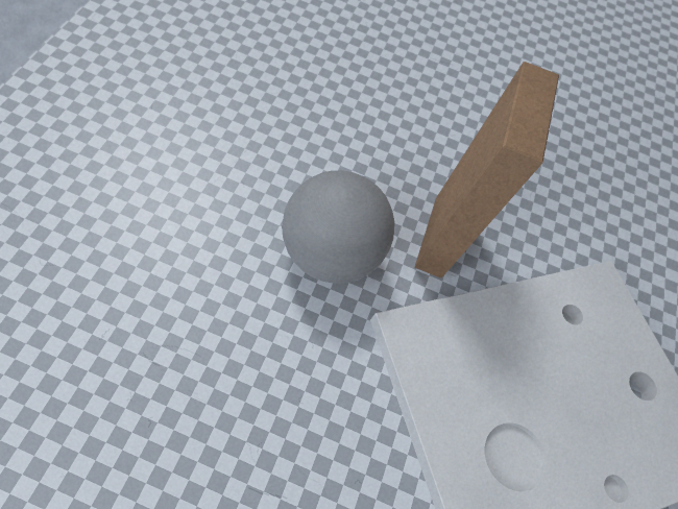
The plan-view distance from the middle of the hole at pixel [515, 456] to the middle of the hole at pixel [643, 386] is 8.8 cm.
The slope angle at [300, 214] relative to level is 51°.
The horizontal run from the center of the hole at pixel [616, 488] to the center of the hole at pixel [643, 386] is 5.9 cm.
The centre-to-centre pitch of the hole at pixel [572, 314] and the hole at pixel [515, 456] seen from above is 9.0 cm.
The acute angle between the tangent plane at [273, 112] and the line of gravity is 90°.
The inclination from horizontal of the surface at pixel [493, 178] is 90°.
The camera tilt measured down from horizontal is 60°.
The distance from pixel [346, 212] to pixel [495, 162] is 6.7 cm.
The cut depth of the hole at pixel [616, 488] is 0.5 cm.
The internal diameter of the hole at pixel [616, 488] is 1.2 cm.
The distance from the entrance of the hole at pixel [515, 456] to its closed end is 0.4 cm.
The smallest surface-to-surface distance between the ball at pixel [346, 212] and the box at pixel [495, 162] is 2.2 cm.
